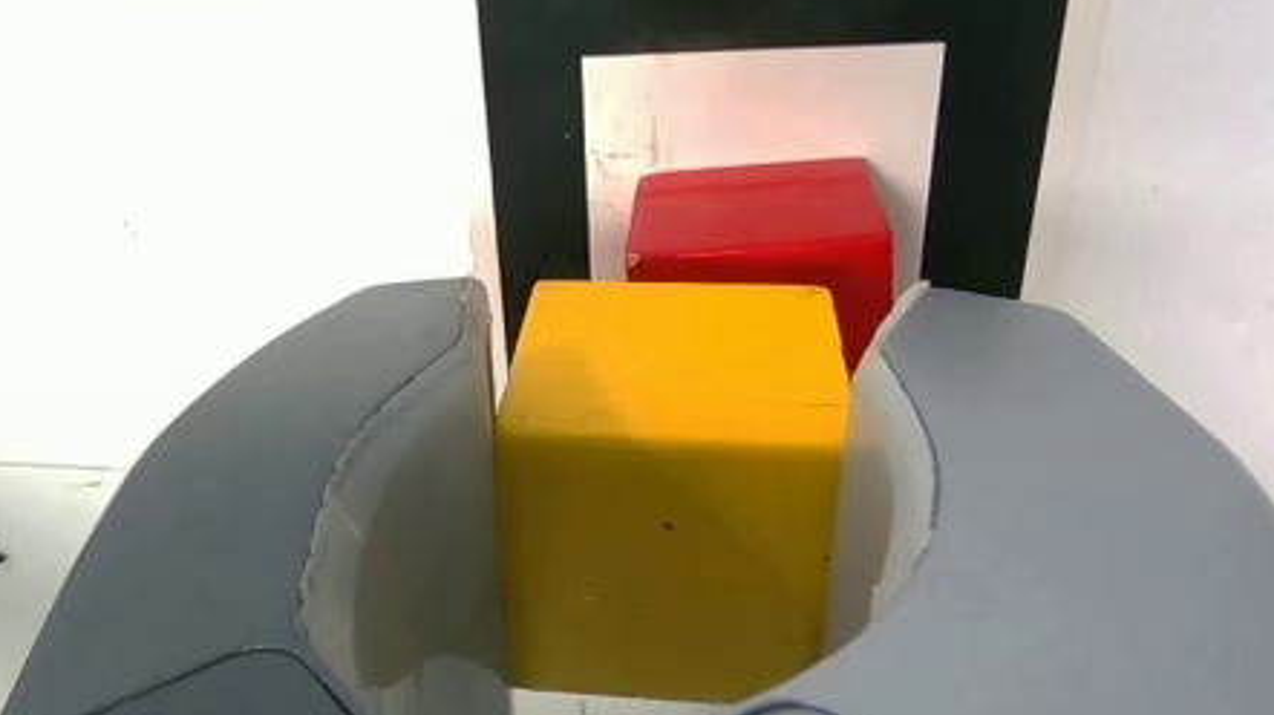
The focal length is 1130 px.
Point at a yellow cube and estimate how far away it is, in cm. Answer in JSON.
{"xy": [670, 413], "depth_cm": 12.4}
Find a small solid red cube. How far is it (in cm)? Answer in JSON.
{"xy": [791, 220], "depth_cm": 17.9}
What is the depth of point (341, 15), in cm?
20.3
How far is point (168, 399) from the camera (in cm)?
25.4
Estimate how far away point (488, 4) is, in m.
0.198
